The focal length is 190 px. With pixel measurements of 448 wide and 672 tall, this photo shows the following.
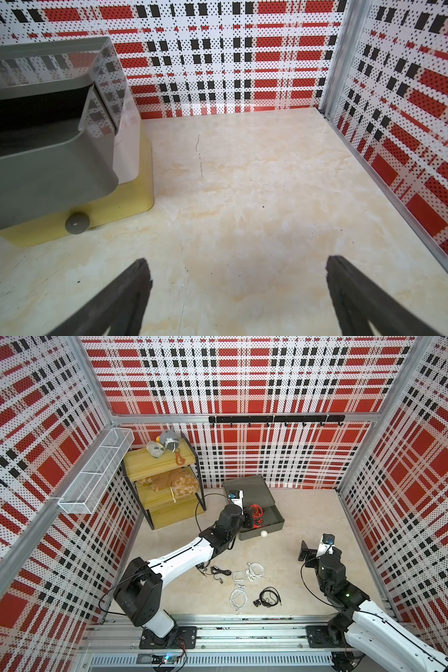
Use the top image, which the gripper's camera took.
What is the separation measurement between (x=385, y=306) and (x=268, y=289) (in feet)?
0.696

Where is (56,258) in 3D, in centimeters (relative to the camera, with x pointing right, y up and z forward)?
(-25.0, -12.6, 30.2)

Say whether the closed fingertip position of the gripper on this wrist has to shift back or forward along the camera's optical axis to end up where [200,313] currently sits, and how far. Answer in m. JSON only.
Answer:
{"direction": "forward", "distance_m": 0.141}

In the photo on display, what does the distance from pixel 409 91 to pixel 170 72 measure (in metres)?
0.554

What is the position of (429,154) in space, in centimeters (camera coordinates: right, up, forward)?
(37.0, 2.1, 31.2)

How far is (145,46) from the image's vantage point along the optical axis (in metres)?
0.491

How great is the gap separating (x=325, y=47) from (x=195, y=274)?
23.39 inches

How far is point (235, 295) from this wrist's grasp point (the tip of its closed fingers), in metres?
0.184

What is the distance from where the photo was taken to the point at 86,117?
0.170 m

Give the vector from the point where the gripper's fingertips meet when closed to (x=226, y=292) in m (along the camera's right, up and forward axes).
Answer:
(-0.004, -0.103, 0.154)

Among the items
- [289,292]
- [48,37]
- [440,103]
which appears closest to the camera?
[289,292]

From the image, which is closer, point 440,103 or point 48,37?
point 440,103

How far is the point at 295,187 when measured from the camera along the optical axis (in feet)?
1.184

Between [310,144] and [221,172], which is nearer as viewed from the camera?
[221,172]

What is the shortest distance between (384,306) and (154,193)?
1.200ft

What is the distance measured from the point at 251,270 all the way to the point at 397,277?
0.199 metres

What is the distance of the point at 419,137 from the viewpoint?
325 millimetres

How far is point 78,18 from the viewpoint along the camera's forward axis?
0.450 metres

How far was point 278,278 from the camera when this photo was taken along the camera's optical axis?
256 millimetres

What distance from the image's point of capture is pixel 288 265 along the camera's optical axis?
0.266m

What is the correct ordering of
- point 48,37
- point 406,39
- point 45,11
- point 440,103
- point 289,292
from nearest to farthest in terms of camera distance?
1. point 289,292
2. point 440,103
3. point 406,39
4. point 45,11
5. point 48,37

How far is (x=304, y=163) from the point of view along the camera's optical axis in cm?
40.5

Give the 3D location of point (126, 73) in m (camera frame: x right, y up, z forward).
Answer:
(-0.264, 0.239, 0.531)

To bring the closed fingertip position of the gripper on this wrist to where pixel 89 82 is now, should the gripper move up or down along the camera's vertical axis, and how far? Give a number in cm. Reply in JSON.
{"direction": "up", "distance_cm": 13.5}

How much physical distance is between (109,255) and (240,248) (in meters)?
0.199

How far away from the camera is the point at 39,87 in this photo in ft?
0.665

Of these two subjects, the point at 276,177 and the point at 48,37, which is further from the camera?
the point at 48,37
